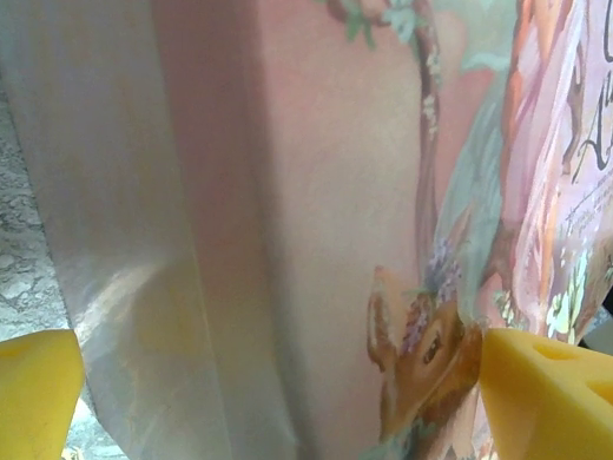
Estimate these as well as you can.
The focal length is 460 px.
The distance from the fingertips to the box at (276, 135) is 0.06 m.
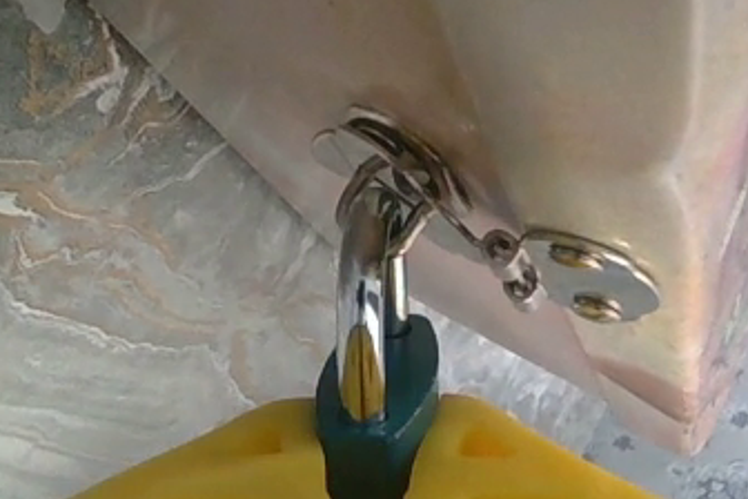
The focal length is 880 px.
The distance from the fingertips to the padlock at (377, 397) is 0.02 m.
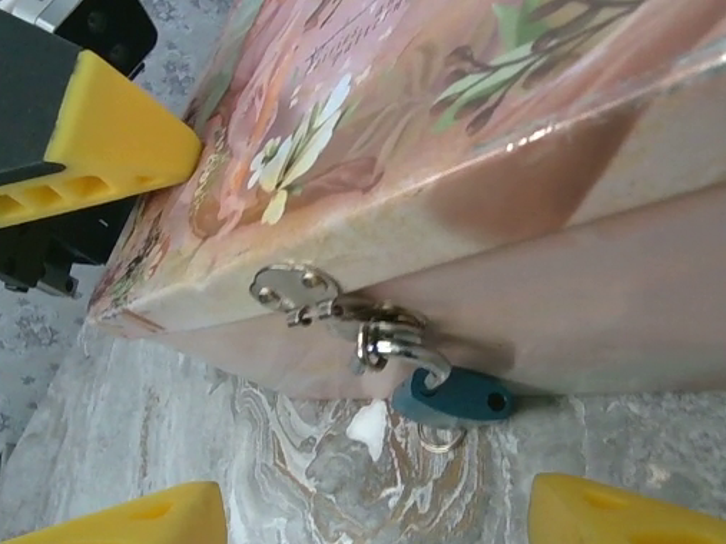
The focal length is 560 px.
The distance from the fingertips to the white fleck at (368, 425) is 0.10 m.
